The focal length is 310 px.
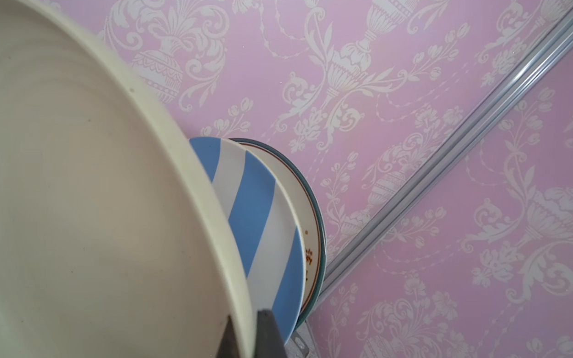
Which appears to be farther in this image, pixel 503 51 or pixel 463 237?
pixel 463 237

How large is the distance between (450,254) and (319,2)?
535 mm

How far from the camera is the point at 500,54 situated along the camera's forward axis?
2.037 ft

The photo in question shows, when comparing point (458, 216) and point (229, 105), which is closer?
point (229, 105)

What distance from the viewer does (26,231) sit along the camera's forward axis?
0.135 meters

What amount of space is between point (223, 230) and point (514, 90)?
2.466 feet

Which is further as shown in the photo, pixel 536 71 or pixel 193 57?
pixel 536 71

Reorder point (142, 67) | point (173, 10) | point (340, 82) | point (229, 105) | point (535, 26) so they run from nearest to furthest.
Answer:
1. point (173, 10)
2. point (142, 67)
3. point (229, 105)
4. point (340, 82)
5. point (535, 26)

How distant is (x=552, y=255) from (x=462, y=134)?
24.5 centimetres

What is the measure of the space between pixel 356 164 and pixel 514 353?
15.07 inches

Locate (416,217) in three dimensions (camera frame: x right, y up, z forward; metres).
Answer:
(0.291, -0.078, 0.765)

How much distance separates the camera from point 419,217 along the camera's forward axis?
2.495 ft

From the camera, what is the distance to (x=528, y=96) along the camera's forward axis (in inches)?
25.64

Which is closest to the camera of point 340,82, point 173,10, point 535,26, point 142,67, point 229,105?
point 173,10

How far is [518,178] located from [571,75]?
19.0 cm

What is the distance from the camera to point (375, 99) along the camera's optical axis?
59.3cm

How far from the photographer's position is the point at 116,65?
7.0 centimetres

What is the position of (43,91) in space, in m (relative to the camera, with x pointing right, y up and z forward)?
(-0.091, 0.030, 0.102)

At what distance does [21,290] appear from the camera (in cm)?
14.7

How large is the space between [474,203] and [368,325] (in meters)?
0.353

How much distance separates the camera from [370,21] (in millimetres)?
496

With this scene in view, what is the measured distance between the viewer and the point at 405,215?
78.8 centimetres

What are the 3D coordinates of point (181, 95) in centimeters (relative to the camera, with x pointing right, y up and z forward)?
(-16.7, 12.3, 46.3)
